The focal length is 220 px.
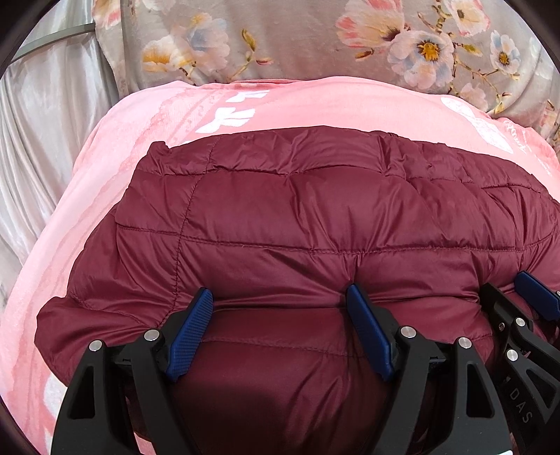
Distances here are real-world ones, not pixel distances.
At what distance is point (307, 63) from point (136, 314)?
599 millimetres

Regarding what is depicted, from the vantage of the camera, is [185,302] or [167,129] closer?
[185,302]

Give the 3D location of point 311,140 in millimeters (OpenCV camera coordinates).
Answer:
(23, -73, 156)

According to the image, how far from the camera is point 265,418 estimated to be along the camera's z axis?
6.2 centimetres

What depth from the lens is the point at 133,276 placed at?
10.8cm

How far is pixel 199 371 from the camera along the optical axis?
0.246 feet

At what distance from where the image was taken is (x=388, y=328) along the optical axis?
72 mm

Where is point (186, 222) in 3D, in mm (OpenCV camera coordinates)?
(-57, -7, 122)

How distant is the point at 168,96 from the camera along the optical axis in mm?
387

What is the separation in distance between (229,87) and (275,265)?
0.555 metres

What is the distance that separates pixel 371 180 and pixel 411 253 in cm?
5.2

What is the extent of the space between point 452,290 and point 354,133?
13.8 cm

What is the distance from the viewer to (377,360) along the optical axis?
65 millimetres

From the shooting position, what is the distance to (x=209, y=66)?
1.441 feet

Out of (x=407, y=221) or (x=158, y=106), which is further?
(x=158, y=106)

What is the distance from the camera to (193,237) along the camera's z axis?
118mm

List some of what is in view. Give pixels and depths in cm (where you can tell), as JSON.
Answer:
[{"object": "shiny white curtain-like fabric", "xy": [46, 123]}, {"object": "pink cloth", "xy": [298, 105], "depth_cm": 36.3}, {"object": "maroon quilted puffer jacket", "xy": [315, 217], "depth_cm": 11.7}]

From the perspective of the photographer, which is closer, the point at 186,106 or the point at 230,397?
the point at 230,397
